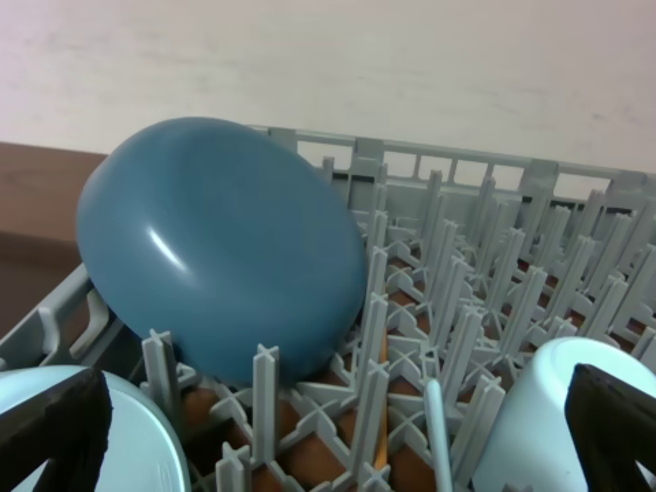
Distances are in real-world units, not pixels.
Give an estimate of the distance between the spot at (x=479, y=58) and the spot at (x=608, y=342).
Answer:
Taking depth into account, the spot at (x=479, y=58) and the spot at (x=608, y=342) are 352 millimeters apart.
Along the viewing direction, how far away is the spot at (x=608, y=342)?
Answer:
As far as I can tell, the spot at (x=608, y=342) is 344 millimeters from the camera.
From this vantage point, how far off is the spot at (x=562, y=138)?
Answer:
As far as I can tell, the spot at (x=562, y=138) is 554 millimeters from the camera.
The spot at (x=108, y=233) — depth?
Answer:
The spot at (x=108, y=233) has a depth from the camera of 231 millimeters.
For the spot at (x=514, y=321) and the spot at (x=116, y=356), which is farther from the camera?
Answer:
For the spot at (x=514, y=321) versus the spot at (x=116, y=356), the deeper object is the spot at (x=514, y=321).
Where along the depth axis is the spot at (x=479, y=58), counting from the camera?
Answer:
The estimated depth of the spot at (x=479, y=58) from the camera is 521 millimeters.
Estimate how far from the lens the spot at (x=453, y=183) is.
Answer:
In camera coordinates, the spot at (x=453, y=183) has a depth of 493 millimeters.
